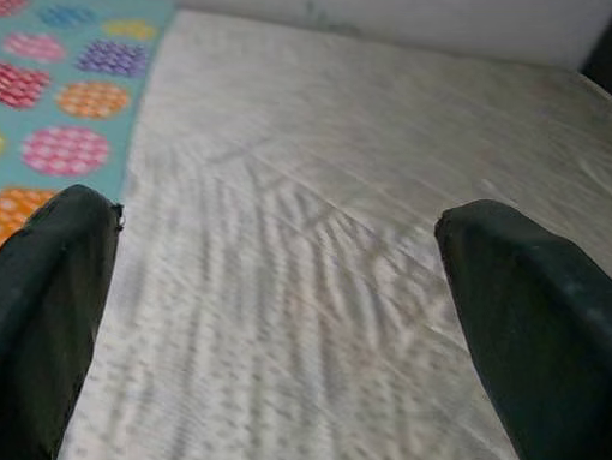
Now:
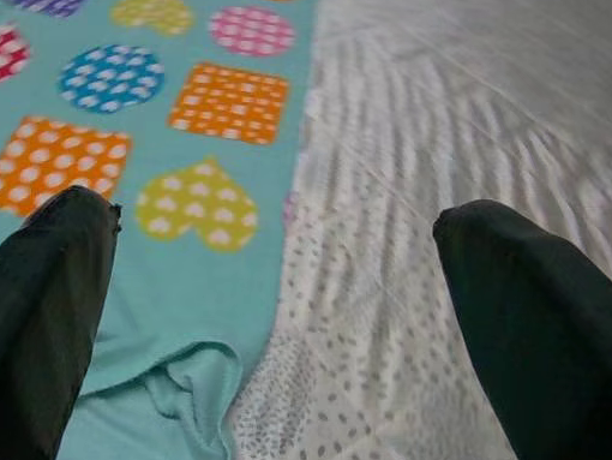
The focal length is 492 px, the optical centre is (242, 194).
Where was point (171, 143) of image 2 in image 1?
out of view
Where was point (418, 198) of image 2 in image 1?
[223, 300]
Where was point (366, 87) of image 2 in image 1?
[179, 193]
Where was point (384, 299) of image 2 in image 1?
[184, 414]
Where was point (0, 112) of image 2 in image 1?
out of view
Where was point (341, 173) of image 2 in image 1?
[147, 284]
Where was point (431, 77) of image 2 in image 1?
[242, 177]
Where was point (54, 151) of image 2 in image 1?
out of view
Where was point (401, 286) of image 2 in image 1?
[201, 396]
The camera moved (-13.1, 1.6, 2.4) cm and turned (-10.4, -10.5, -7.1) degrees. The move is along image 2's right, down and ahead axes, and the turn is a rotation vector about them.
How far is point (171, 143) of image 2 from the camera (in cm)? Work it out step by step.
Same point in image 1: out of view, so can't triangulate
Depth by eye ≈ 59.6 cm
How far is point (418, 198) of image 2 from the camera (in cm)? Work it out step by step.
Same point in image 1: (223, 300)
Lens distortion: small
Without the rotation = (223, 300) rotated by (10.4, 10.5, 7.1) degrees = (306, 212)
Parallax in x = 306 - 418 = -112 px
Pixels from centre = 306 - 242 = 64 px
Depth = (focal length · move right - pixels from centre · move ahead) / parallax = (492 · (-13.1) - 64 · 2.4) / (-112) = (-6445.2 - 153.6) / (-112) = -6598.8 / (-112) = 58.9 cm
